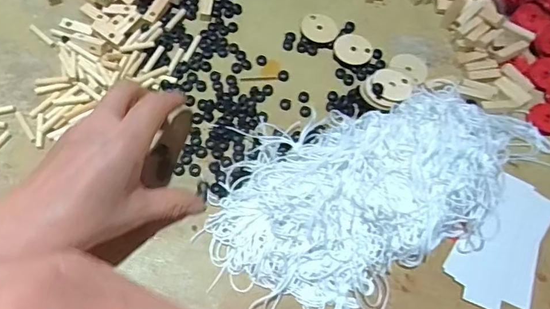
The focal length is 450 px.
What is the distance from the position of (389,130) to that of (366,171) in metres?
0.035

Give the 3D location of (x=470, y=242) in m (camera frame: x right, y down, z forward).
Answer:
(0.146, 0.067, 0.358)

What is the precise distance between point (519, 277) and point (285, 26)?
0.283 meters

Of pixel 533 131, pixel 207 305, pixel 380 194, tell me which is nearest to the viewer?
pixel 207 305

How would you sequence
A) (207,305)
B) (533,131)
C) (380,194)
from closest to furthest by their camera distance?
(207,305)
(380,194)
(533,131)

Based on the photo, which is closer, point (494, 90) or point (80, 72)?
point (80, 72)

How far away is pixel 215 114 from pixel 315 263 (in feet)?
0.485

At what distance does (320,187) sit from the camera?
332mm

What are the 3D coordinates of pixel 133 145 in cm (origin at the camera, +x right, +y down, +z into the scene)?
(-9.2, -0.6, 28.5)

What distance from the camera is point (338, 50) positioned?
1.384ft

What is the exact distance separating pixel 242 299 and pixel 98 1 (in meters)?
0.290

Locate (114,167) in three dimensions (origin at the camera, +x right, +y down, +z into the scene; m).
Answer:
(-0.101, 0.008, 0.274)

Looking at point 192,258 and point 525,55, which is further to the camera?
point 525,55

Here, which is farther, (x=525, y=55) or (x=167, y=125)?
(x=525, y=55)

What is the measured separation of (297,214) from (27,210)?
0.177 metres

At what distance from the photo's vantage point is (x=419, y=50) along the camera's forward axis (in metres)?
0.439

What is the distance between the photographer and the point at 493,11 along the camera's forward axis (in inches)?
17.21

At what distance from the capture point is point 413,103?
0.371m

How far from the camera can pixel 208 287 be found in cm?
32.2

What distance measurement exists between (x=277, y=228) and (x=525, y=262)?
0.190 metres

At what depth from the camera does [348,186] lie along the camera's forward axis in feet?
1.149

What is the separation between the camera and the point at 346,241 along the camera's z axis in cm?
33.2

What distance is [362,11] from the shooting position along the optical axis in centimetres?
44.9
